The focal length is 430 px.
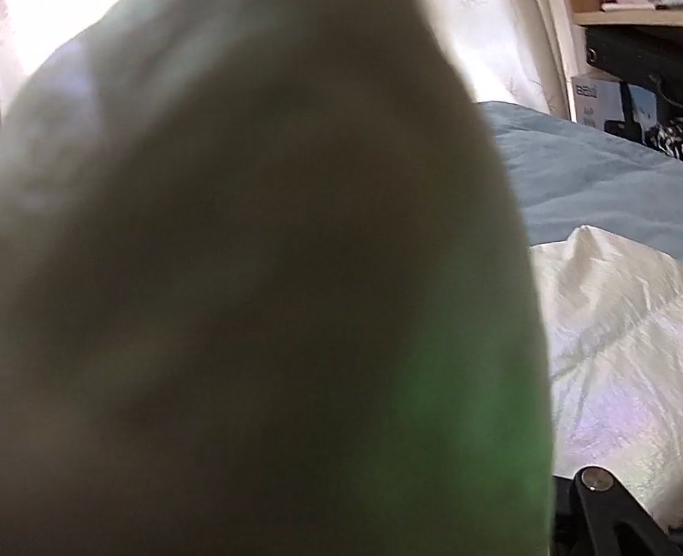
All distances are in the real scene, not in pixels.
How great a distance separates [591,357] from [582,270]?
4.12 inches

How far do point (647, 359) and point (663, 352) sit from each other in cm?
1.9

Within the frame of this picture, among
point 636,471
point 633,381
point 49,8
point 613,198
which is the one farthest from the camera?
point 49,8

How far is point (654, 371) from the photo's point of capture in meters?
0.27

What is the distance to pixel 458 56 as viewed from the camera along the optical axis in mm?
1197

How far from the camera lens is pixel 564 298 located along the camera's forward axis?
344mm

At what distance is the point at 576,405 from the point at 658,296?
0.475 feet

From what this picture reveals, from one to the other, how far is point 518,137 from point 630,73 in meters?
0.57

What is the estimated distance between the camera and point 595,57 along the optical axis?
3.327ft

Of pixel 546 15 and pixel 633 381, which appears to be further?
pixel 546 15

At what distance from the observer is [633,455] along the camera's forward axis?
9.05 inches

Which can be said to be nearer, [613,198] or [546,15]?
[613,198]

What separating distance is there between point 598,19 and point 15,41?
5.733 ft

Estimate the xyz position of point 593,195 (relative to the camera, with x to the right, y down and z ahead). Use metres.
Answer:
(0.360, -0.113, 0.531)

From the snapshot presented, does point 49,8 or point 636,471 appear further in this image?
point 49,8

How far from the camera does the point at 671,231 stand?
0.42 metres

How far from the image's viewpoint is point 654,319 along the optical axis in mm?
297

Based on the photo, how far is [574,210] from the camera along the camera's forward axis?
0.52m

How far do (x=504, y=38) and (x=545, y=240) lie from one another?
927 mm

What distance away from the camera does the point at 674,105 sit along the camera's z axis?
78.5 cm

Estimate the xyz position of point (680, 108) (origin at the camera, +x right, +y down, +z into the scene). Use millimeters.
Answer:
(866, -412, 775)

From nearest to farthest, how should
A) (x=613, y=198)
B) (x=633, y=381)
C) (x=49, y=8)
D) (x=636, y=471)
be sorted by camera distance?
(x=636, y=471) → (x=633, y=381) → (x=613, y=198) → (x=49, y=8)

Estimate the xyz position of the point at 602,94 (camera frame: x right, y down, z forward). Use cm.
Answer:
(81.8, -55.5, 107.2)
